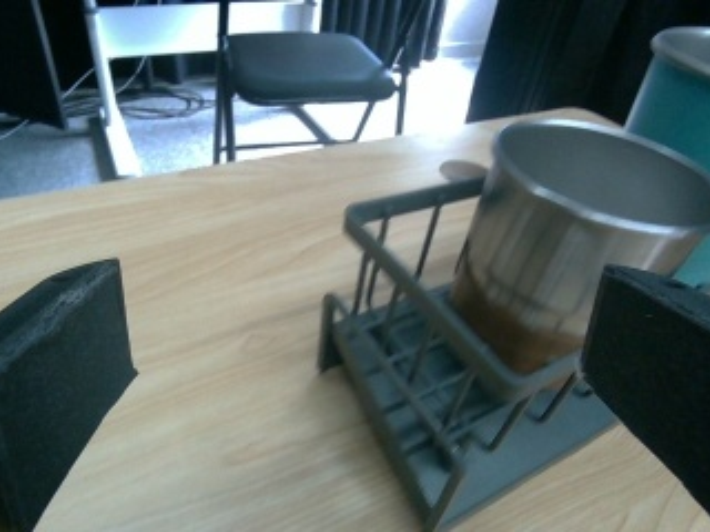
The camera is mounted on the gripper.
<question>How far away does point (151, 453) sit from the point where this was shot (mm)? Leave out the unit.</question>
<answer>203</answer>
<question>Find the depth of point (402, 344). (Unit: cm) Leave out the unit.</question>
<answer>22.4</answer>
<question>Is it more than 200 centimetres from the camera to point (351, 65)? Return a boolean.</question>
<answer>False</answer>
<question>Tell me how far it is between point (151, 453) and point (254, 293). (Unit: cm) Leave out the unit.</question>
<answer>11.0</answer>
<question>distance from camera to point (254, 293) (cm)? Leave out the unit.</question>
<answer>28.7</answer>
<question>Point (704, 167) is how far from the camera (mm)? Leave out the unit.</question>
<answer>199</answer>
